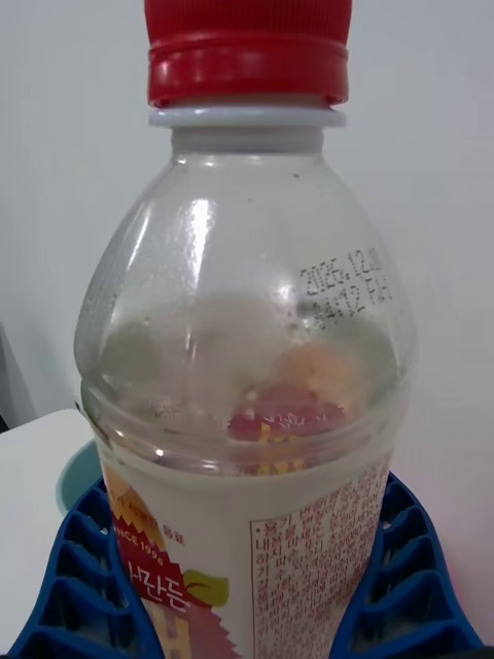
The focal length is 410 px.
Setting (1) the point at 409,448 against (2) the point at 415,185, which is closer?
(2) the point at 415,185

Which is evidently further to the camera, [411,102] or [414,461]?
[414,461]

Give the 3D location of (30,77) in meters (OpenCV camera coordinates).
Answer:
(-0.303, -0.364, 0.571)

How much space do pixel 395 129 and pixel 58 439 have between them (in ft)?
2.64

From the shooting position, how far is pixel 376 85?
224mm

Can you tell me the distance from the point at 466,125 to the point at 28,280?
905 mm

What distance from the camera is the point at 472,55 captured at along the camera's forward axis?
7.43 inches

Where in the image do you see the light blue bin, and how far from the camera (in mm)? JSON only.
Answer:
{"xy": [74, 467], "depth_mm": 361}

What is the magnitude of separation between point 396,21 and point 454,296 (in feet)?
0.48

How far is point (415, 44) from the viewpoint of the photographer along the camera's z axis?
20.5cm

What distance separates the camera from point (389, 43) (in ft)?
0.70

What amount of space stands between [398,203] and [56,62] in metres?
0.50

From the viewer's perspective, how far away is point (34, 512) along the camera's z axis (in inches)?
24.19

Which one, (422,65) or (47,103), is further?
(47,103)

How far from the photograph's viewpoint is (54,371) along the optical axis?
3.044 feet

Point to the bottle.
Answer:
[247, 412]

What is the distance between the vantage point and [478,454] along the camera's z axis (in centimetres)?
23.9

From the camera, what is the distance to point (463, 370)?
231mm

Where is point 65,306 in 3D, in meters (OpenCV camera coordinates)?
(-0.330, -0.049, 0.751)
